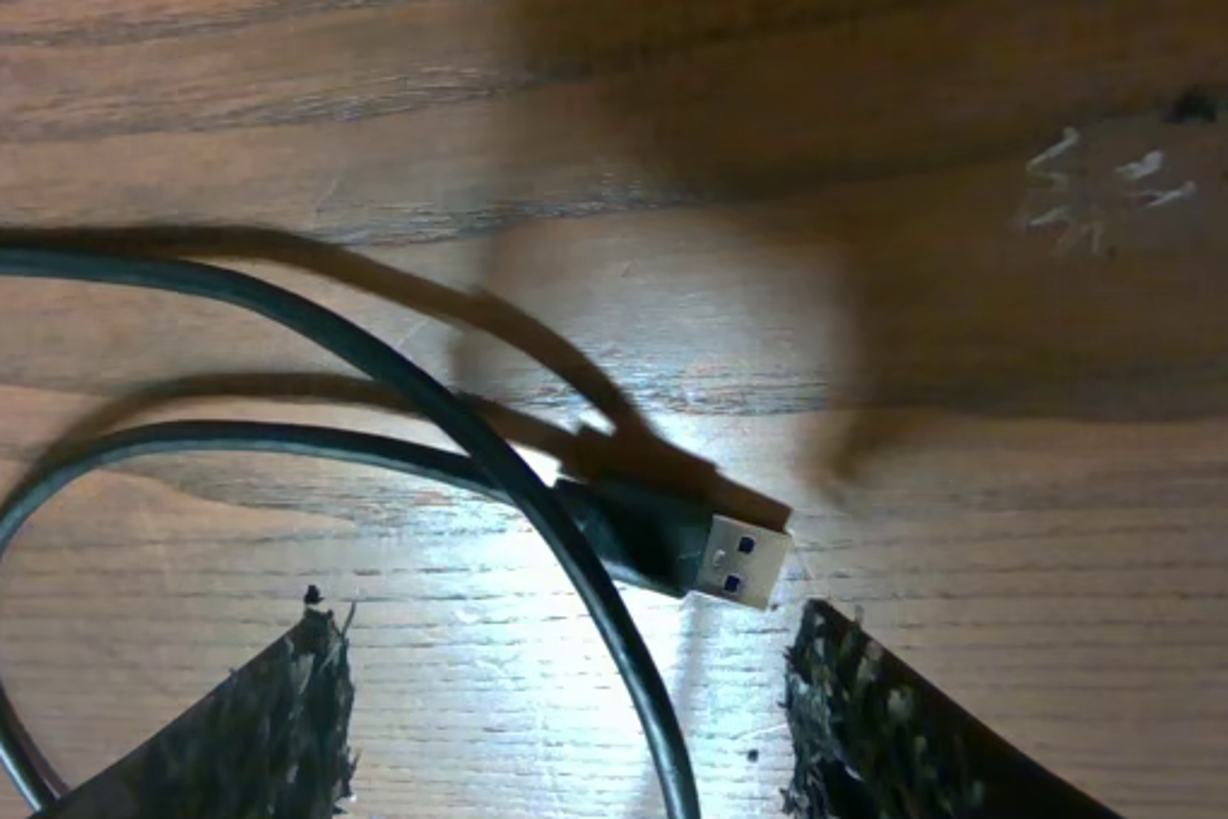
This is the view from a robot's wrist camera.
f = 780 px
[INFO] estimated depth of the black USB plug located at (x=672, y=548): 11.3 cm
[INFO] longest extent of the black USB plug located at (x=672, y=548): 3.2 cm
